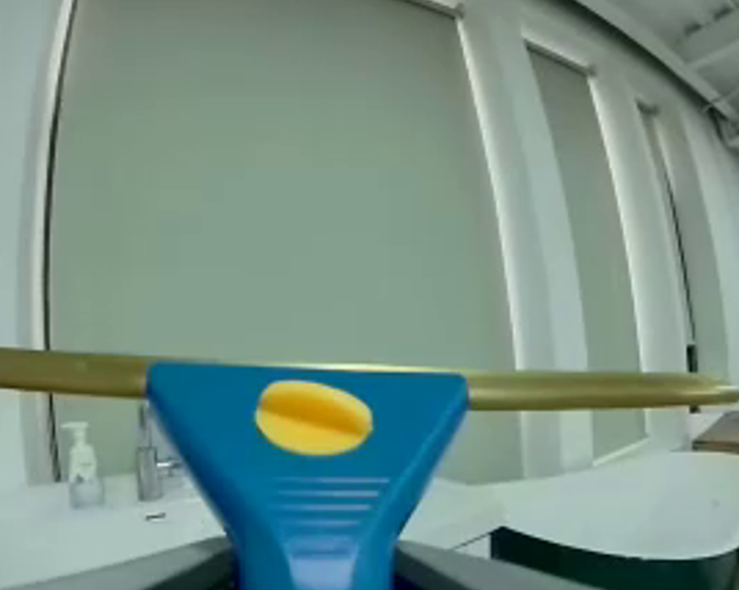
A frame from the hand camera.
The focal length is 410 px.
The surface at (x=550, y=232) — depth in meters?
approx. 1.47 m
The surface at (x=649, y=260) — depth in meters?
approx. 1.92 m
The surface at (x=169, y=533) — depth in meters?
approx. 0.59 m
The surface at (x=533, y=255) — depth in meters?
approx. 1.46 m
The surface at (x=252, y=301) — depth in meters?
approx. 1.09 m
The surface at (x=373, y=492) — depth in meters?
approx. 0.09 m
